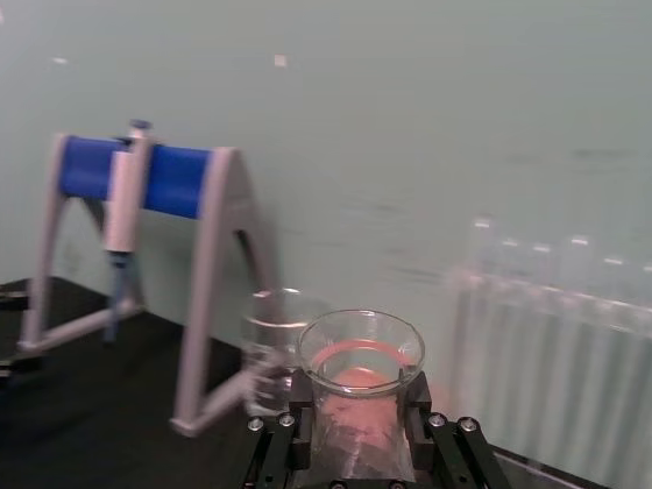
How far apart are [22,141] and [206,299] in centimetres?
62.8

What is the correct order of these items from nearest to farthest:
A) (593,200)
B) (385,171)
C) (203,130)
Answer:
(593,200)
(385,171)
(203,130)

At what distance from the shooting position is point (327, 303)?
0.52m

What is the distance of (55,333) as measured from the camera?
2.049ft

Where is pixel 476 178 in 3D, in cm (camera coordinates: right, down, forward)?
(13.2, -5.8, 39.8)

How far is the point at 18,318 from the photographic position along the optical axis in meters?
0.69

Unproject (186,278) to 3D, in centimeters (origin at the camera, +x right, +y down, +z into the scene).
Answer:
(-19.8, 4.9, 66.0)

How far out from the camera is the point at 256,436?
0.445ft

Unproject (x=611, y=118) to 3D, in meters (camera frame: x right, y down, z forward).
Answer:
(0.212, -0.094, 0.332)

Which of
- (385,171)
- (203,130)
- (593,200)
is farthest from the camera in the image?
(203,130)

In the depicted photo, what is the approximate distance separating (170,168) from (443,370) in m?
0.34

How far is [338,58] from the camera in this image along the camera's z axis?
445mm

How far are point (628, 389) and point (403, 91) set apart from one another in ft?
1.03

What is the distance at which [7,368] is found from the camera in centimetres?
37.7

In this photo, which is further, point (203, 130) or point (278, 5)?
point (203, 130)

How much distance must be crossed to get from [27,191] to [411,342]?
926 millimetres

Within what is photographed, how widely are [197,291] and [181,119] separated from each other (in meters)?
0.26

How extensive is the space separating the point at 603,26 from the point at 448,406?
363 mm

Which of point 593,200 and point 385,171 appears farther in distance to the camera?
point 385,171

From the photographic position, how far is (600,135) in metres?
0.34

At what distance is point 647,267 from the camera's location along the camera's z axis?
13.41 inches

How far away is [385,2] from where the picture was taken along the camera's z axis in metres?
0.41

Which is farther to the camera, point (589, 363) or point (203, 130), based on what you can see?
point (203, 130)
